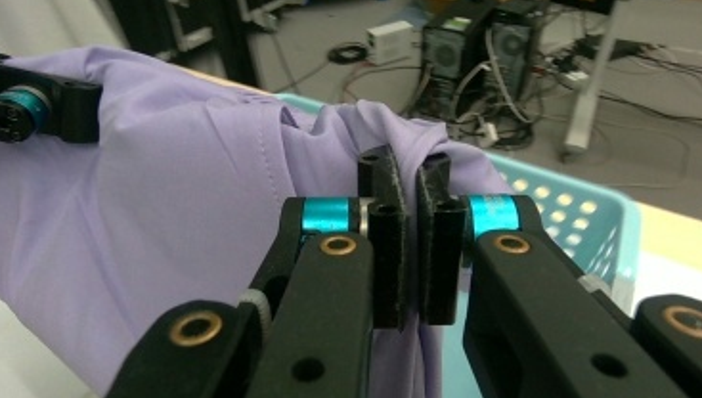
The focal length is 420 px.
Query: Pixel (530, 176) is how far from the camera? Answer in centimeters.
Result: Looks like 27.4 cm.
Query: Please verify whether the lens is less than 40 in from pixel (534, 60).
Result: no
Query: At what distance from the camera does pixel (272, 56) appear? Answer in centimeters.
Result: Its depth is about 212.2 cm.
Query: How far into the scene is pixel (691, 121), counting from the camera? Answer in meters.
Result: Its depth is about 1.501 m.
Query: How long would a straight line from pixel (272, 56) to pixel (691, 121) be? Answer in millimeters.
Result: The distance is about 1831 mm.
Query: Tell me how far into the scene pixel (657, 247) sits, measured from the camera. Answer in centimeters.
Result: It's 32.1 cm away.
